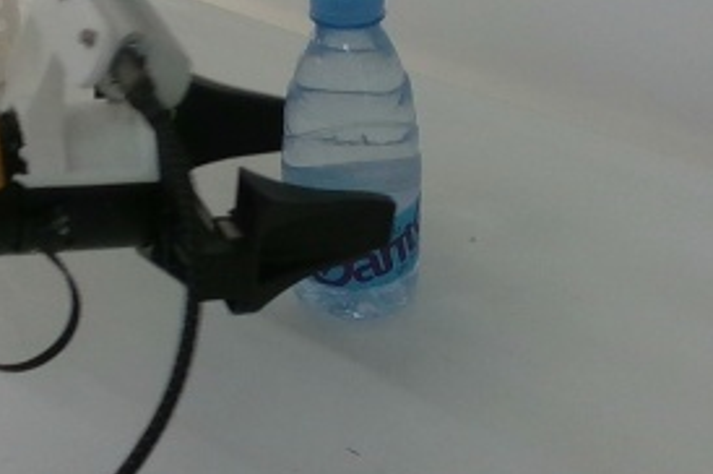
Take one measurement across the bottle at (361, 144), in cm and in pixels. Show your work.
Real span ≈ 5.9 cm
Edge pixels: (284, 144), (417, 144)
Apparent span = 417 - 284 = 133 px
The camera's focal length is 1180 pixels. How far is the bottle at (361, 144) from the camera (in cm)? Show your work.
Distance = focal length * real span / apparent span = 1180 * 5.9 / 133 = 52.3 cm
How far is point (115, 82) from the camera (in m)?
0.42
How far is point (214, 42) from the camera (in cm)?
81.4
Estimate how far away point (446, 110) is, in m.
0.72
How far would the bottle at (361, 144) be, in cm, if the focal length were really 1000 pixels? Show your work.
Distance = focal length * real span / apparent span = 1000 * 5.9 / 133 = 44.4 cm
